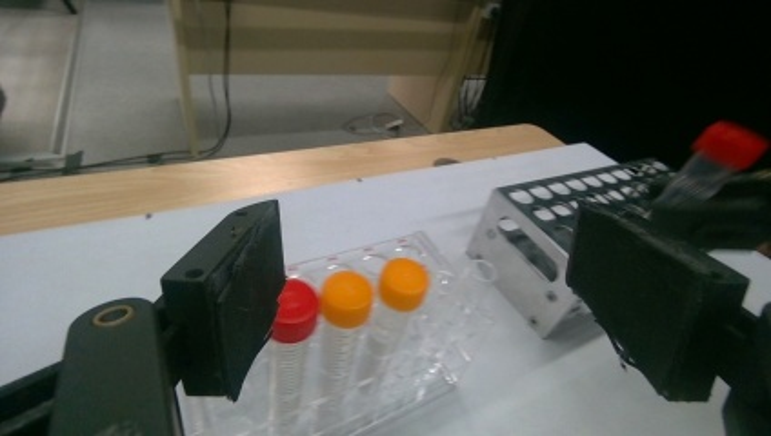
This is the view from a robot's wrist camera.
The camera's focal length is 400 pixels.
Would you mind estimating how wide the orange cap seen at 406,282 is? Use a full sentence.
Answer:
The real-world width of the orange cap seen at 406,282 is close to 19 mm.
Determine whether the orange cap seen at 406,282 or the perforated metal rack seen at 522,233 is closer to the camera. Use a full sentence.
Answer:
Comparing how far the orange cap seen at 406,282 and the perforated metal rack seen at 522,233 are from the camera, the nearer is the orange cap.
